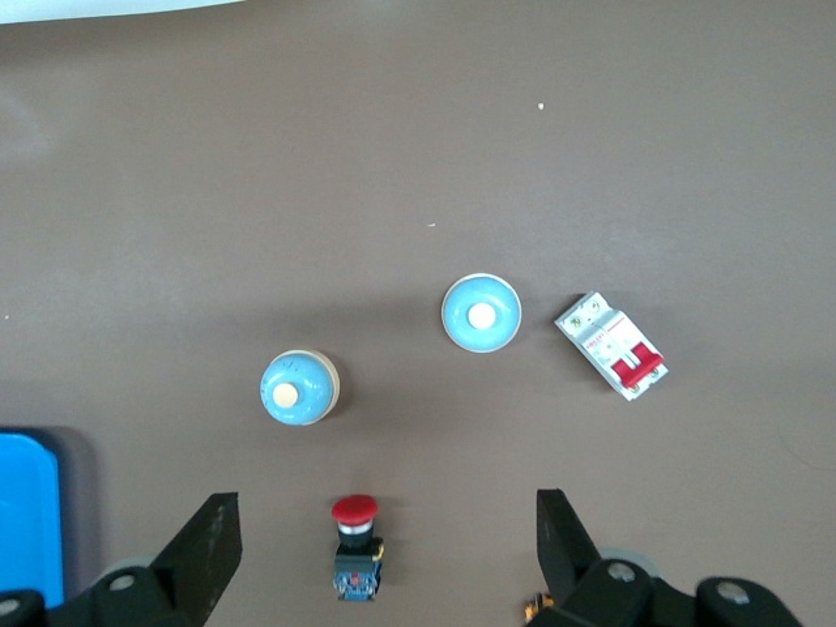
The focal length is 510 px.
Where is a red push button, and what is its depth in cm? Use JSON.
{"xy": [355, 544], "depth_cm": 41.0}
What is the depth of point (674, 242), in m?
0.40
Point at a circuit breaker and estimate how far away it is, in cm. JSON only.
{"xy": [611, 345], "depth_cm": 34.3}
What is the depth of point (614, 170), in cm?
39.7
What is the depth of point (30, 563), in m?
0.48
